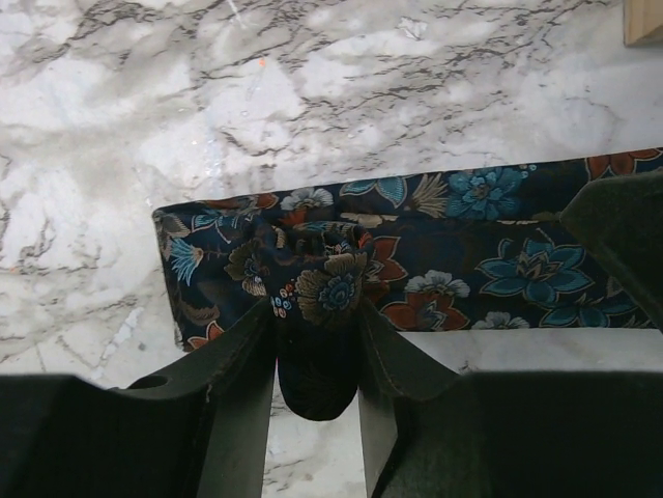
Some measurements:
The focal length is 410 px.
[request] How far into the scene is point x=428, y=87, counting from the camera (meters)?
[reply] 0.169 m.
[request] Could you estimate how far point x=243, y=138 is from the camera (meters)?
[reply] 0.185 m.
[request] camera to point x=633, y=89 distance pls
[meters]
[reply] 0.156 m.
[request] At what distance from the camera does point x=563, y=38 appear (meters)?
[reply] 0.158 m.
[request] How much distance separates the camera from point x=382, y=219 (meters)?
[reply] 0.171 m.
[request] Checking: how far is point x=322, y=429 from my camera right now (meters)?
[reply] 0.203 m.
[request] Next, the distance between point x=243, y=138 and point x=322, y=429. [meters]
[reply] 0.146 m.
[request] What's the distance from my viewpoint to point x=195, y=301 (meters)?
[reply] 0.165 m.
